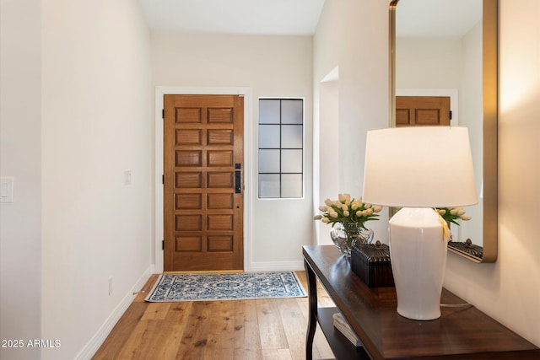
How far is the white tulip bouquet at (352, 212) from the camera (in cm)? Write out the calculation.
Edges: (324, 200), (379, 220)
Actual span ~ 27.5 cm
Span in pixels = sqrt((379 - 324)**2 + (220 - 200)**2) = 59 px
Focal length ~ 360 px
Depth = focal length * actual span / span in pixels = 360 * 27.5 / 59 = 167.8 cm
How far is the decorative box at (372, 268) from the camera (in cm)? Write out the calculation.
Edges: (350, 264), (391, 264)
Actual span ~ 16.0 cm
Span in pixels = 391 - 350 = 41 px
Depth = focal length * actual span / span in pixels = 360 * 16.0 / 41 = 140.5 cm
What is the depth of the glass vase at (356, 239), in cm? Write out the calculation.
Edges: (330, 235), (374, 235)
Actual span ~ 21.6 cm
Span in pixels = 374 - 330 = 44 px
Depth = focal length * actual span / span in pixels = 360 * 21.6 / 44 = 176.7 cm
